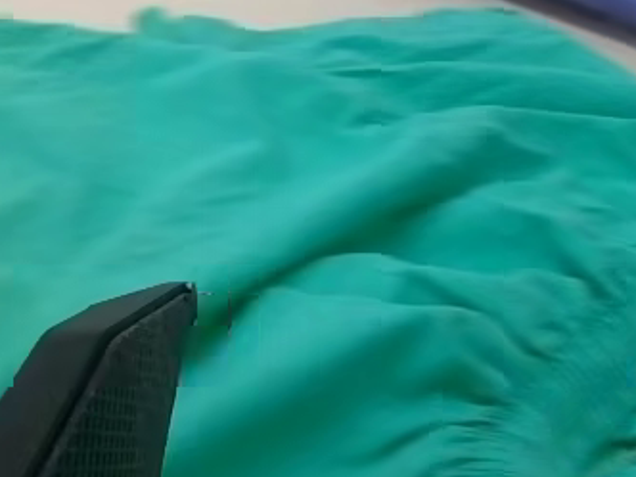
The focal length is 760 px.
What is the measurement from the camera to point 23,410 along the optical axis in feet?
0.228

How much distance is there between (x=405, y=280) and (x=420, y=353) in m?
0.029

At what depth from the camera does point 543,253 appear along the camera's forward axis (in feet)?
0.783

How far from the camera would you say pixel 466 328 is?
0.198m

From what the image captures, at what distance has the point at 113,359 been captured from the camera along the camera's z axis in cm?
7.7

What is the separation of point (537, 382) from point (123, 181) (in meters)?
0.152

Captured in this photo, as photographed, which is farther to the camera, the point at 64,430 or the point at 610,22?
the point at 610,22

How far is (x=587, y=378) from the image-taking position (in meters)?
0.205

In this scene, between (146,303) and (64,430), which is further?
(146,303)

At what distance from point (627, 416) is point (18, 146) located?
0.710 feet

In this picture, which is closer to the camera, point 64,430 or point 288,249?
point 64,430

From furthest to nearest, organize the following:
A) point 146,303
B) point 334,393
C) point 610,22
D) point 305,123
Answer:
point 610,22, point 305,123, point 334,393, point 146,303

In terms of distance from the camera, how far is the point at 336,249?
9.18 inches

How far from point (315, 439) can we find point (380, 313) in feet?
0.123

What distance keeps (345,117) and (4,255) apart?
130 mm

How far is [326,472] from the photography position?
0.559ft

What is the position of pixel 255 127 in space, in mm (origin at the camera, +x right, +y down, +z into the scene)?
(-23, -41, 284)

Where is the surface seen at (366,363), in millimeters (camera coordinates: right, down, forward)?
(12, 31, 186)

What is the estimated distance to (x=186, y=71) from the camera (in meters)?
0.307

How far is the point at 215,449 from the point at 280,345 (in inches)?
1.24

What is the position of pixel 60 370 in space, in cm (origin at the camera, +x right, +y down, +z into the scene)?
(-2.5, 1.3, 7.4)

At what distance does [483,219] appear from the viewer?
24.8 centimetres

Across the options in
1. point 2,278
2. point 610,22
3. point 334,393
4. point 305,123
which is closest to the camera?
point 334,393
